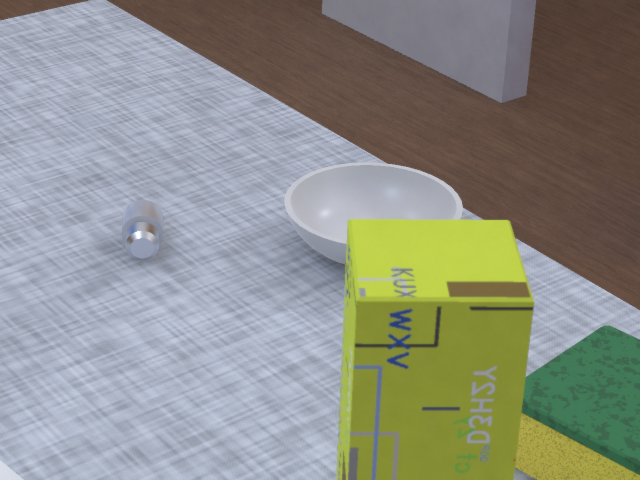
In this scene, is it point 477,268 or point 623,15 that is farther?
point 623,15

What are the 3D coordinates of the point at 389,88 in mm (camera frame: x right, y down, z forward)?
(148, -323, 3230)

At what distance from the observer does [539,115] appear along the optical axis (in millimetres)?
3134

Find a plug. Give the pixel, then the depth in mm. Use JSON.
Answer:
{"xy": [142, 229], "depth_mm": 729}

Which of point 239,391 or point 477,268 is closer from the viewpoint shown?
point 477,268

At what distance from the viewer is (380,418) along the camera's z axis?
0.367 meters

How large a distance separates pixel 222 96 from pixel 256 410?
1.045ft

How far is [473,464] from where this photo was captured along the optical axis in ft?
1.230

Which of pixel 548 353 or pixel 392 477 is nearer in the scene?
pixel 392 477

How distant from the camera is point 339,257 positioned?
0.720m

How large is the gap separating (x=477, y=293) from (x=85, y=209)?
18.07 inches

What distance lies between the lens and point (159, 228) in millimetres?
741

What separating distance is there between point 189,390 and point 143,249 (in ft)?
0.350

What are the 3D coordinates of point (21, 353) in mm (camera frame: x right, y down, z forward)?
(-131, 50, 667)

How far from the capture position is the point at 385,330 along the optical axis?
1.162ft

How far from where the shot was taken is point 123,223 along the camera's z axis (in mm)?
741

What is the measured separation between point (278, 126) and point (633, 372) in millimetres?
329

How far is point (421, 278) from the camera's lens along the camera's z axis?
0.358 metres
